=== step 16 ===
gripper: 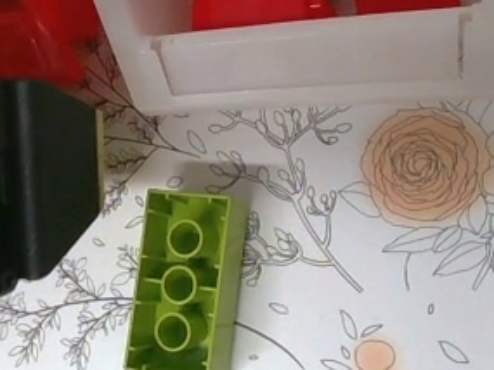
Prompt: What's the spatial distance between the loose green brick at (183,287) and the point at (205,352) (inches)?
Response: 0.9 in

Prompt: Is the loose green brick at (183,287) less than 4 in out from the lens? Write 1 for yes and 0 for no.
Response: 0

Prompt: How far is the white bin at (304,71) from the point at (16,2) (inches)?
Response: 6.0 in

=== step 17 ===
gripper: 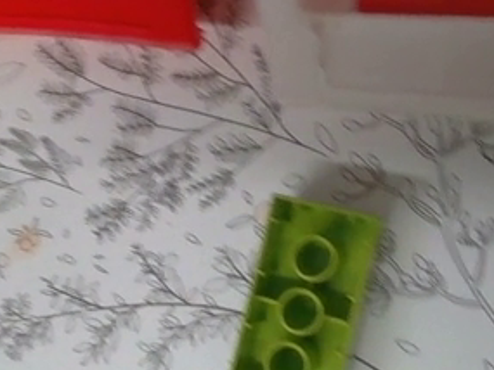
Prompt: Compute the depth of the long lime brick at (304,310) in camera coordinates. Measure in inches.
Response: 7.9 in

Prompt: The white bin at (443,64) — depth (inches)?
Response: 6.9 in

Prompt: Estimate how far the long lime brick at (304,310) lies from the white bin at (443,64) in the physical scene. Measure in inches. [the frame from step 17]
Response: 3.1 in

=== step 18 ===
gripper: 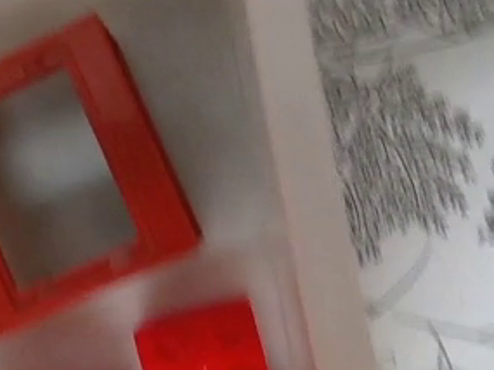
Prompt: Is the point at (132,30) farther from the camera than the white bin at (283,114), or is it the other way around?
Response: the point at (132,30)

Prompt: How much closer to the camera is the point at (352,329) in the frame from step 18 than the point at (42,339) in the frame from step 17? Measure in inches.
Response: 5.0 in

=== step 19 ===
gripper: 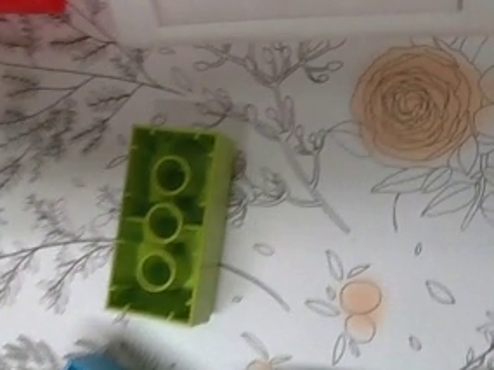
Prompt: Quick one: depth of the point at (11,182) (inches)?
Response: 10.4 in

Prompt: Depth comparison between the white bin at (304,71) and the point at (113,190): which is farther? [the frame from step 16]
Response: the point at (113,190)

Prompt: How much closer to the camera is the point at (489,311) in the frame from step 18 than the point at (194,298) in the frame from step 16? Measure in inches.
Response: 1.2 in

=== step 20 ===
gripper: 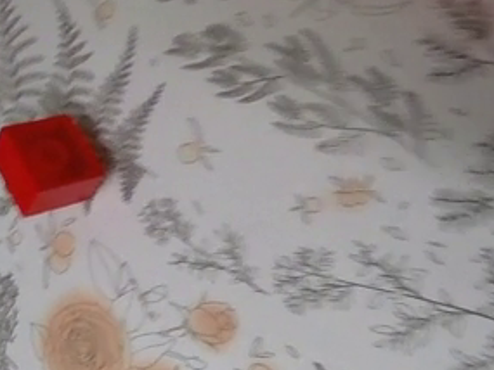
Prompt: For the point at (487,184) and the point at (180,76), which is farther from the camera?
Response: the point at (180,76)

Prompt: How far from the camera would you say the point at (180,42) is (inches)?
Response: 10.6 in

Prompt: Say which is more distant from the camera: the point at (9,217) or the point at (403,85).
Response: the point at (9,217)

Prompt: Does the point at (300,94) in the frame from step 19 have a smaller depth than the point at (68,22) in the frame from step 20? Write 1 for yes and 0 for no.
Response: 1

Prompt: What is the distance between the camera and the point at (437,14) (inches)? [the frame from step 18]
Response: 7.8 in

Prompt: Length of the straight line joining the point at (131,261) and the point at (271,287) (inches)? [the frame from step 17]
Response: 2.4 in

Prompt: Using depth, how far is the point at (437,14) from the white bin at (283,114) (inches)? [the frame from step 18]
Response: 3.9 in

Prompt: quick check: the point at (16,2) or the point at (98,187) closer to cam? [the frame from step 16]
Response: the point at (98,187)

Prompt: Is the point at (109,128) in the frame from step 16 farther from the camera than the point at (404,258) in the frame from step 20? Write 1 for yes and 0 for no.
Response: 1

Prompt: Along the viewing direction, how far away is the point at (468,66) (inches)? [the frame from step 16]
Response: 7.7 in

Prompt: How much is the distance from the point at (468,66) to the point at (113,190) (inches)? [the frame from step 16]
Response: 5.5 in

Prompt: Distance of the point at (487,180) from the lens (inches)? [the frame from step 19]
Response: 8.6 in

